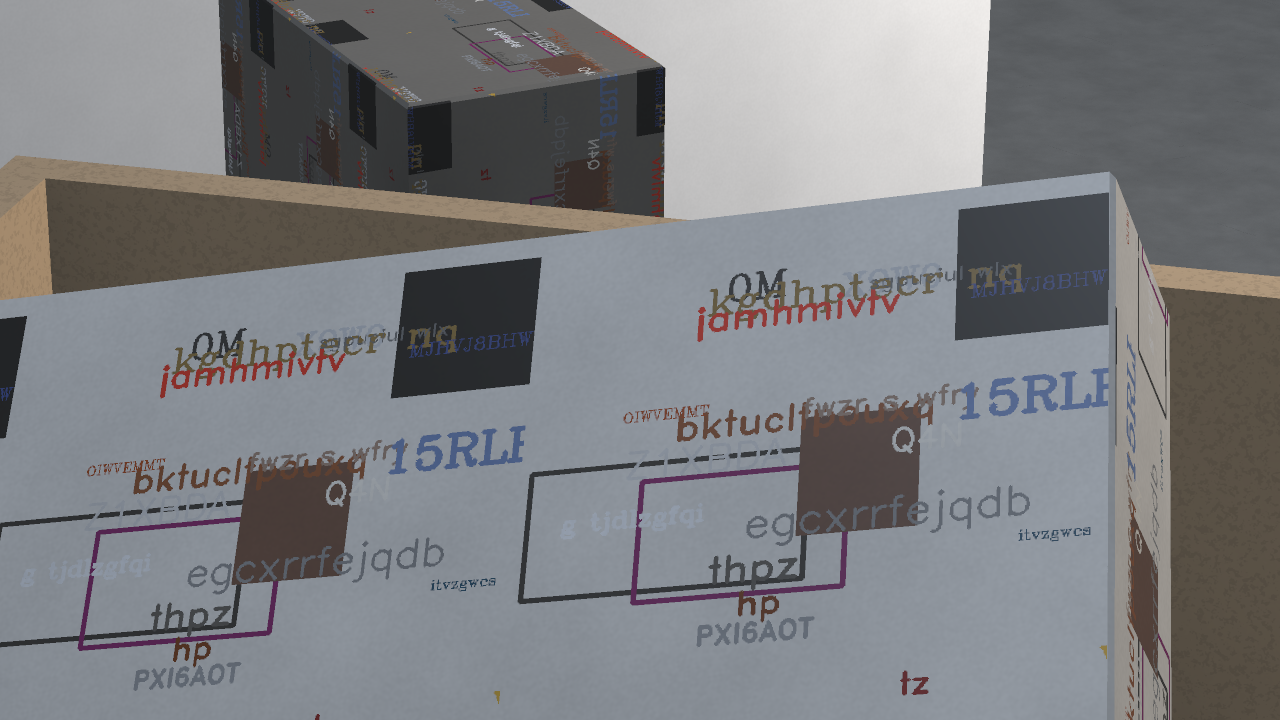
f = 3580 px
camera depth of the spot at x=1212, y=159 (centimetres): 328
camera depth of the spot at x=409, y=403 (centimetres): 53
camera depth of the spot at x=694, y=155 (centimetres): 98
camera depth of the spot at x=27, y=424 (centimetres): 55
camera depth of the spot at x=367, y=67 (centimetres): 73
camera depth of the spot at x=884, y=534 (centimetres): 50
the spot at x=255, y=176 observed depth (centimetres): 80
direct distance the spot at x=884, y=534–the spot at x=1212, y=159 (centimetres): 283
